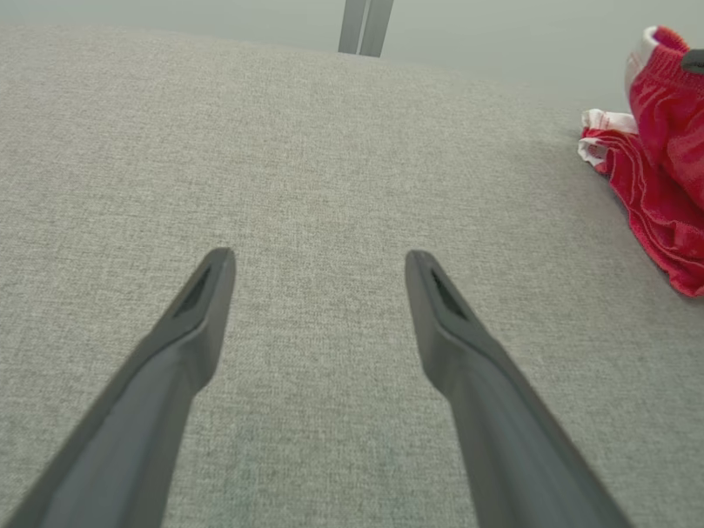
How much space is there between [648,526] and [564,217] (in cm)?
15.3

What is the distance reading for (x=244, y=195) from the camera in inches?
8.48

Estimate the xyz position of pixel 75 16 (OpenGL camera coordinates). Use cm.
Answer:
(-44.7, 40.3, -61.1)

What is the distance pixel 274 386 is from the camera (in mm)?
158

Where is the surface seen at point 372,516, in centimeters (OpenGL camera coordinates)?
(0.6, -8.2, -14.2)

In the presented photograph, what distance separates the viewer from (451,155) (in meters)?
0.28

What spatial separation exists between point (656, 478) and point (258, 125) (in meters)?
0.26

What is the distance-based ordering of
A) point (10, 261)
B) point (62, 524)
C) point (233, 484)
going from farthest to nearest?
1. point (10, 261)
2. point (233, 484)
3. point (62, 524)

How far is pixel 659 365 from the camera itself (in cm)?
19.9

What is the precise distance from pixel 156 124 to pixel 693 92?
0.29 metres

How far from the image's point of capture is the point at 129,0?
60.7 cm

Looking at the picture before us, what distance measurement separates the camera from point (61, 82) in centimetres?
26.3

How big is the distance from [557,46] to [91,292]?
0.85m

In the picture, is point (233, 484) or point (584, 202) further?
point (584, 202)

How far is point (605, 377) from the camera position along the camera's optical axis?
0.19 meters

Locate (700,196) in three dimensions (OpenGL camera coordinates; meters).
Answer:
(0.181, 0.036, -0.232)

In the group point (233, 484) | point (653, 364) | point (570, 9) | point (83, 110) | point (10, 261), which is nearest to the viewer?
point (233, 484)

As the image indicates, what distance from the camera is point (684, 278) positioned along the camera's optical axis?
22.8 cm

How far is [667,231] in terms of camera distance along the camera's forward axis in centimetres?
24.3

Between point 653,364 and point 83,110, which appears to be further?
point 83,110

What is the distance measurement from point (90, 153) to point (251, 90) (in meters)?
0.12

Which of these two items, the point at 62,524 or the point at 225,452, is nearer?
the point at 62,524

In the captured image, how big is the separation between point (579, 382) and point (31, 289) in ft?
0.75
